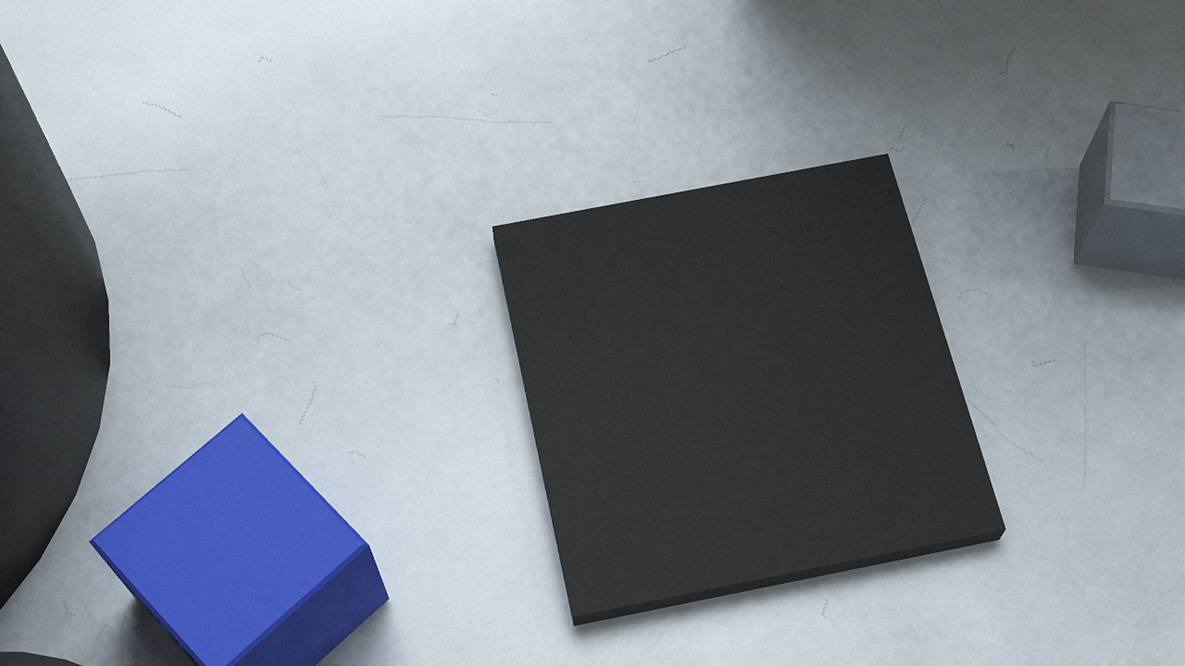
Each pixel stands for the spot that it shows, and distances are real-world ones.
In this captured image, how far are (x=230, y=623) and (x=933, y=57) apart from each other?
232 mm

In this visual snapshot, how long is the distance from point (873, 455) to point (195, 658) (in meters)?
0.158

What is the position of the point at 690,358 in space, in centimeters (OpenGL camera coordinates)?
(2.3, -0.6, -43.3)

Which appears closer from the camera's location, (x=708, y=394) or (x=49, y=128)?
(x=708, y=394)

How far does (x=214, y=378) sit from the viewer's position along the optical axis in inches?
17.33

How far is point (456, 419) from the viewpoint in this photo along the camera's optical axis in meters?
0.435

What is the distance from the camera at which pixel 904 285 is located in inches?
17.36

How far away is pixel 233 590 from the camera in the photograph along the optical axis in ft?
1.233

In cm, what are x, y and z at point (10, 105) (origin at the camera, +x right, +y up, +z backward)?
(-11.6, 4.5, -36.7)

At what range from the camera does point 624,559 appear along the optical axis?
1.355ft

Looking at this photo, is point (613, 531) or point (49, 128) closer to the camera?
point (613, 531)

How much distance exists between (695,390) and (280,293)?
0.344ft

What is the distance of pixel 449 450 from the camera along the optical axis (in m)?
0.432

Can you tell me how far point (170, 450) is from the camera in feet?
1.419

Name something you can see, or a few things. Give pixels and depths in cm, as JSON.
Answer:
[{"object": "tile", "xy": [740, 388], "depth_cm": 43.0}]

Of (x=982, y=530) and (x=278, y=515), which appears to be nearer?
(x=278, y=515)

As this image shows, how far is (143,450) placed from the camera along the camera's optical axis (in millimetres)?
433

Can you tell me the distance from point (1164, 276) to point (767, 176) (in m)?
0.100
